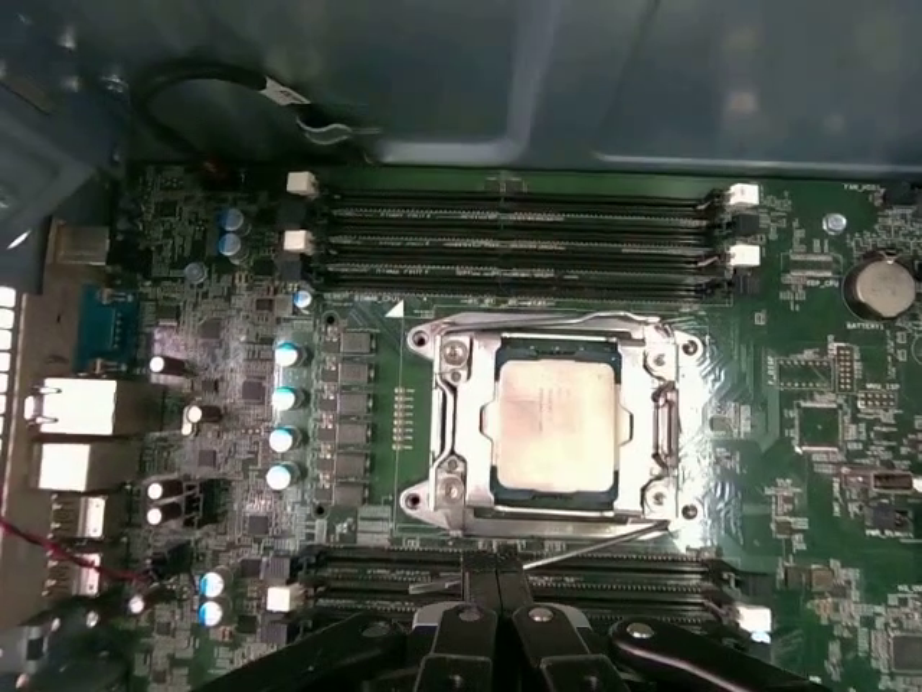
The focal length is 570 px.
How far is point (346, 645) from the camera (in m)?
0.099
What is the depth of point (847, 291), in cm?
19.8
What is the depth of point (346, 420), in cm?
19.5
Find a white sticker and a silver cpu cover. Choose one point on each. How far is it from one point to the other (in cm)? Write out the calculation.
White sticker: at (277, 92), depth ≈ 16.4 cm
Silver cpu cover: at (562, 428), depth ≈ 18.9 cm
Gap in the image plane ≈ 13.2 cm
Depth gap = 18.9 − 16.4 = 2.5 cm
Straight-line distance = √(gap in the image plane² + depth gap²) = √(13.2² + 2.5²) = 13.4 cm
